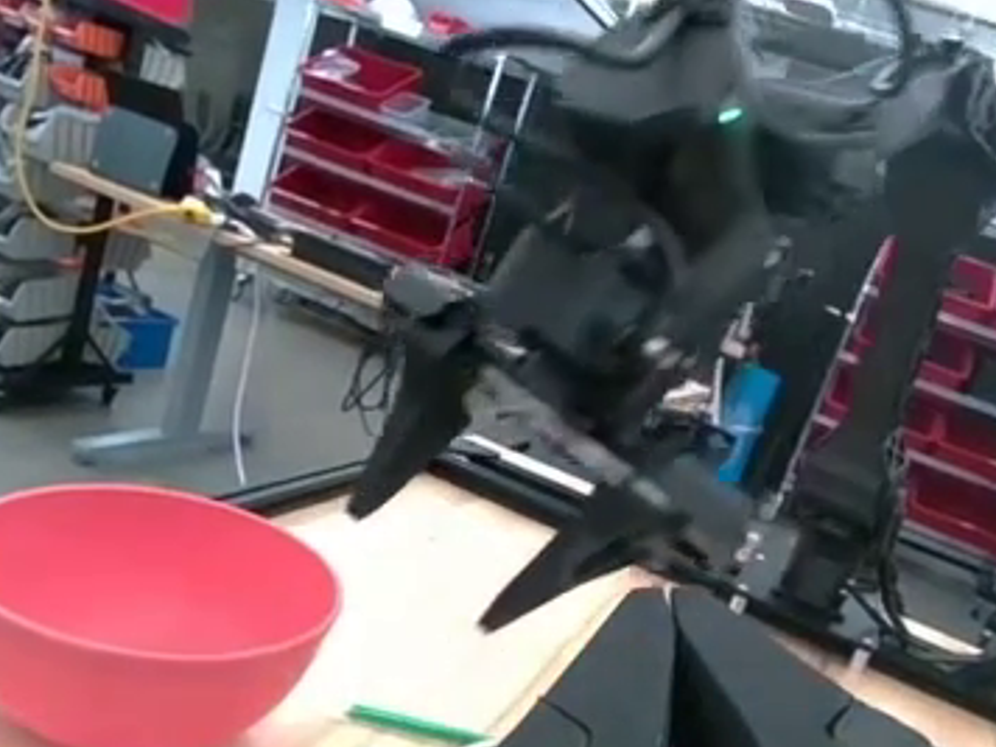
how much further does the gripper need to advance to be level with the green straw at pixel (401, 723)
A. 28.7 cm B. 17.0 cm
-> A
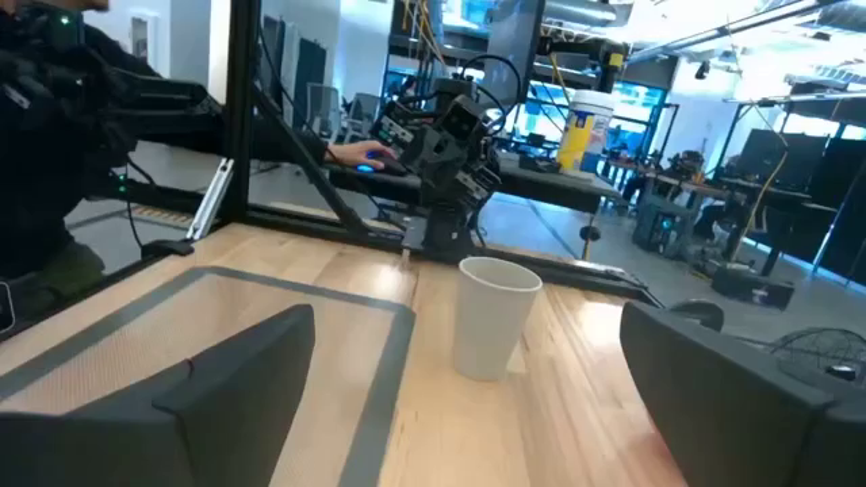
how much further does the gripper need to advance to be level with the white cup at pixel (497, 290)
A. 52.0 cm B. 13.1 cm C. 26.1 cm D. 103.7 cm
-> C
